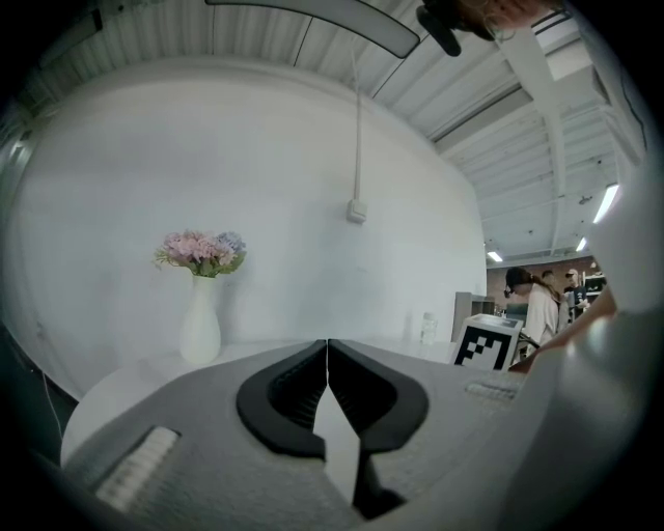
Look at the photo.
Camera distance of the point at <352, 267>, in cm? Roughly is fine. about 69cm
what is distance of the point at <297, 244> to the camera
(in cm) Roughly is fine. about 61cm
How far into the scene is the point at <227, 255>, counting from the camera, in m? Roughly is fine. about 0.28m
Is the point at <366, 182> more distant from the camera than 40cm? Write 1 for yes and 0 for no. 1
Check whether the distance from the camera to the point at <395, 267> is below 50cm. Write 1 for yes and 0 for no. 0
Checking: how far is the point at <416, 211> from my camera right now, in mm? about 926mm
